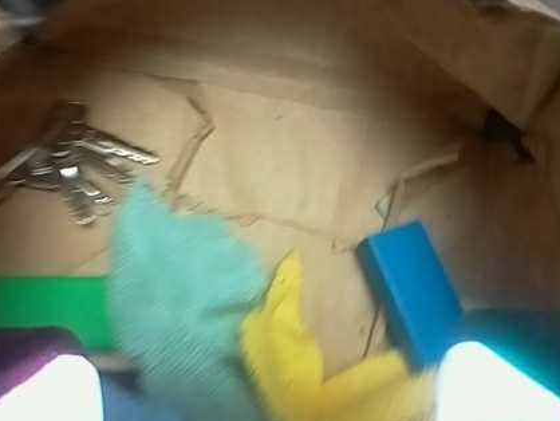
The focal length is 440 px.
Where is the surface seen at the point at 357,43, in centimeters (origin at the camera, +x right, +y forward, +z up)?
(3.8, 21.5, 8.1)

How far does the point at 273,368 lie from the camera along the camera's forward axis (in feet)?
0.534

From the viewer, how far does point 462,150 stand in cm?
22.7

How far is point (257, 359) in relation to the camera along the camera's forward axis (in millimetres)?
155

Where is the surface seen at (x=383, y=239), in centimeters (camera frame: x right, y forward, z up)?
(4.6, 19.9, -1.3)

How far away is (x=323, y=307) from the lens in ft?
0.687

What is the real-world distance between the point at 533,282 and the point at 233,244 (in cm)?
14.1

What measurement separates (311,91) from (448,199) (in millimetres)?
86

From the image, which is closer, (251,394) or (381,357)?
(251,394)

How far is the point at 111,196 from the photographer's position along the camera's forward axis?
20.0 centimetres

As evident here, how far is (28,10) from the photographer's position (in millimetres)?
122

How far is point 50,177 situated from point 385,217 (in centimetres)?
16.1

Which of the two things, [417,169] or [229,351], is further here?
[417,169]

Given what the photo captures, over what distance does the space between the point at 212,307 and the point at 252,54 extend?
5.00 inches

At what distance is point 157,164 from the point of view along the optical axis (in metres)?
0.208

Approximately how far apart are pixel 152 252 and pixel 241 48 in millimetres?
112

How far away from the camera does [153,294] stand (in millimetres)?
167

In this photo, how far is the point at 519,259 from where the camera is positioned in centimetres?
21.5

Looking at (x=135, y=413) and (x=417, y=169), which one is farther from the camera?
(x=417, y=169)

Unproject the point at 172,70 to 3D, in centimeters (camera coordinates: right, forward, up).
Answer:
(-5.4, 21.6, 7.0)

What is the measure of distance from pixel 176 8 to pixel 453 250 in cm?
17.7
